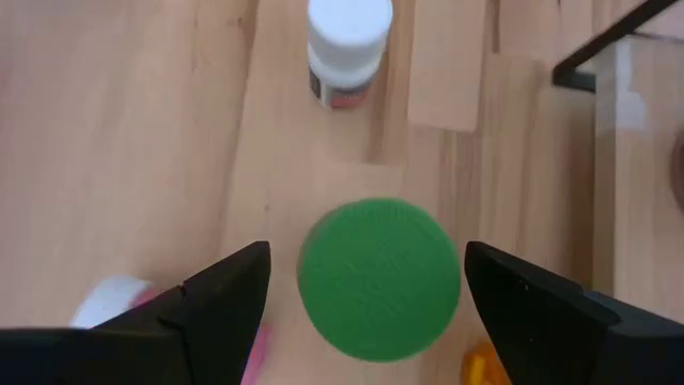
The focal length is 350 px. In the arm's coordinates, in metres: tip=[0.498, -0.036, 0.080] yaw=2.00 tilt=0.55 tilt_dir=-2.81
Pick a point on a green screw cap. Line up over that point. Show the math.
Green screw cap: pixel (378, 277)
Spot straight below the gripper: (373, 253)
Gap right in the picture ≈ -0.001 m
Gap up in the picture ≈ -0.006 m
Picture right, in the arm's axes = (cos(yaw), sin(yaw)) = (cos(2.00), sin(2.00)) = (-0.416, 0.909)
Picture up, in the arm's axes = (-sin(yaw), cos(yaw)) = (-0.909, -0.416)
Move = gap right * picture right + gap up * picture up = -0.001 * (-0.416, 0.909) + (-0.006) * (-0.909, -0.416) = (0.006, 0.002) m
Goal = tip + move = (0.498, -0.036) + (0.006, 0.002) = (0.504, -0.034) m
Distance to move = sqrt(0.006^2 + 0.002^2) = 0.006 m
Lined up already (within 0.02 m)? 0.006 < 0.02, so yes
